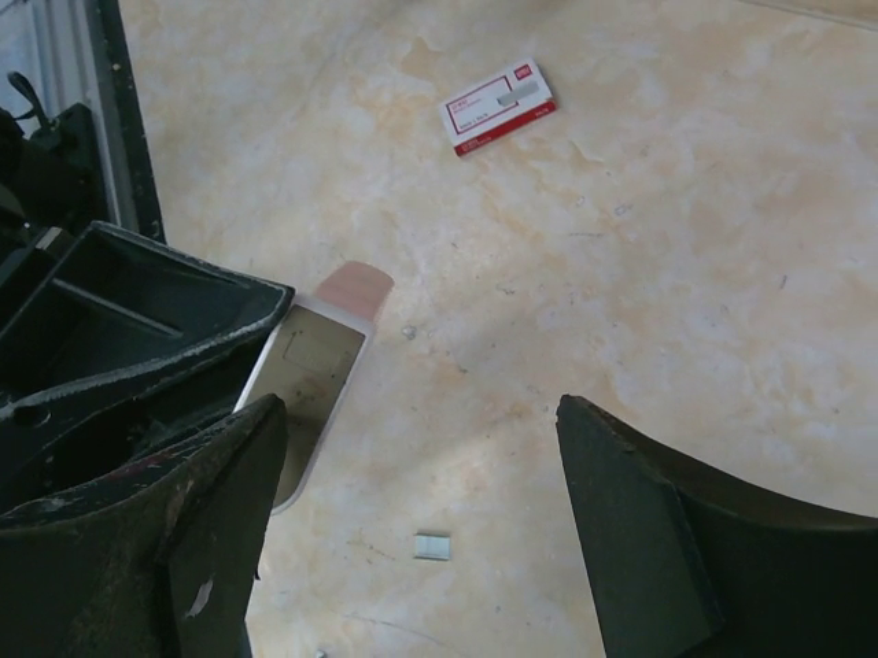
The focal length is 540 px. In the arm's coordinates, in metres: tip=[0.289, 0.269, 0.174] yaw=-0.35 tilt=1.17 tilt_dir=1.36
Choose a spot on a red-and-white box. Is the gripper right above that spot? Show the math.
Red-and-white box: pixel (511, 99)
Where the gripper would land: (521, 445)
Offset right in the image ≈ 0.006 m
Offset up in the image ≈ 0.212 m
Image right, in the arm's axes = (cos(yaw), sin(yaw)) = (cos(-0.35), sin(-0.35)) = (0.939, -0.343)
Image up, in the arm's axes = (-sin(yaw), cos(yaw)) = (0.343, 0.939)
Move = offset right * image right + offset up * image up = 0.006 * (0.939, -0.343) + 0.212 * (0.343, 0.939) = (0.078, 0.197) m
New position = tip + move = (0.289, 0.269) + (0.078, 0.197) = (0.367, 0.466) m
Distance to move = sqrt(0.078^2 + 0.197^2) = 0.212 m
Lined up (within 0.02 m)? 0.212 >= 0.02, so no
